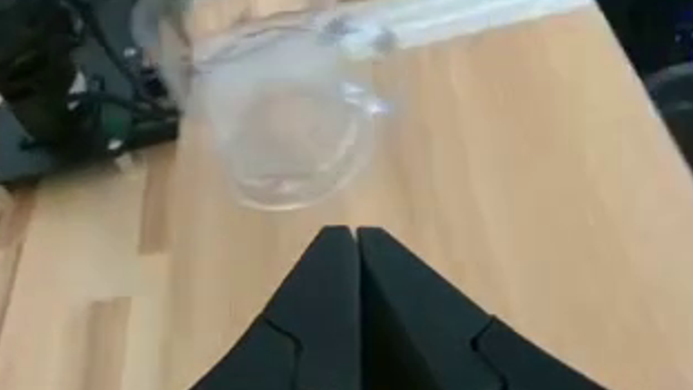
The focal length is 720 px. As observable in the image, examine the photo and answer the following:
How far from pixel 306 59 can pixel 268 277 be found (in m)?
0.12

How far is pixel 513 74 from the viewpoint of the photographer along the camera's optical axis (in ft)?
1.04

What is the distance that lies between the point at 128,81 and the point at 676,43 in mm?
661

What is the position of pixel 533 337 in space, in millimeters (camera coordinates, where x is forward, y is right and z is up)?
(244, 60, -45)

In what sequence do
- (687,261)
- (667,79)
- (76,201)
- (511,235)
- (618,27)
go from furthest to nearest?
(618,27)
(76,201)
(667,79)
(511,235)
(687,261)

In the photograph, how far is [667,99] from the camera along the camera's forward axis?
0.42 meters

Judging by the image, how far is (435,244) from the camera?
0.899 ft

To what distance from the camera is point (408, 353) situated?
0.08m

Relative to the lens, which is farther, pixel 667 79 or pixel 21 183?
pixel 21 183

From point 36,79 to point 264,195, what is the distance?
28.3 cm

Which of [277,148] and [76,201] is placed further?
[76,201]

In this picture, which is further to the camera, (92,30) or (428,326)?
(92,30)

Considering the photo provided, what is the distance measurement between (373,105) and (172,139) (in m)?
0.27

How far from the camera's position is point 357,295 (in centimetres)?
8.4

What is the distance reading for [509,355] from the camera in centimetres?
7.1

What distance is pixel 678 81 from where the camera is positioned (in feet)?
1.38

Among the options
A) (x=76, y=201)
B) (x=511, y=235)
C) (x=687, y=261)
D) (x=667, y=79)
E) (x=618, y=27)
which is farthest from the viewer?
(x=618, y=27)

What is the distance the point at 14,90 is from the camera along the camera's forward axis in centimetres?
50.3

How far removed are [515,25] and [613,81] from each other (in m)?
0.06

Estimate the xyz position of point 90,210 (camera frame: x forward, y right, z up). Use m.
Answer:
(0.527, -0.190, -0.011)

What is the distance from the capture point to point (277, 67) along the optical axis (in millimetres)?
355

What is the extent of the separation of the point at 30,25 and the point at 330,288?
0.45 meters

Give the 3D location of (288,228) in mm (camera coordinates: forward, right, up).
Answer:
(292, -24, -13)
